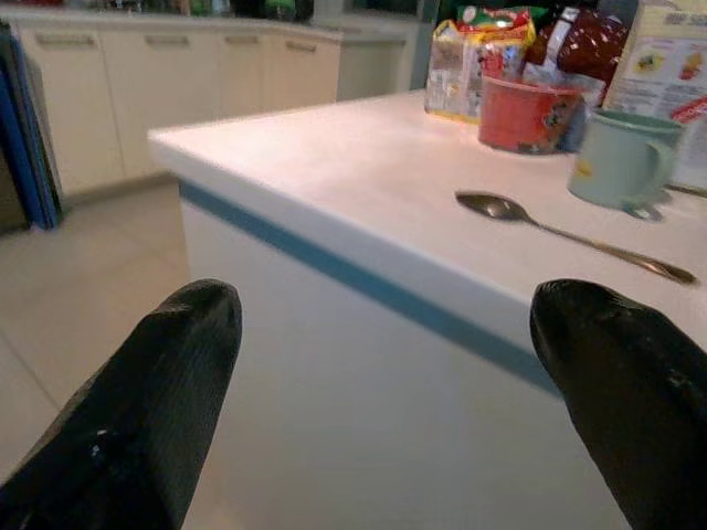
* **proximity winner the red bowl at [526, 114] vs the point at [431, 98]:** red bowl at [526, 114]
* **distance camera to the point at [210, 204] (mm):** 502
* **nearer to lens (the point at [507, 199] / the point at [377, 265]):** point at [377, 265]
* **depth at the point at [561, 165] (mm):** 552
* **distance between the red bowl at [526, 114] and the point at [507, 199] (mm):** 185
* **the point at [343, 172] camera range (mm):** 457
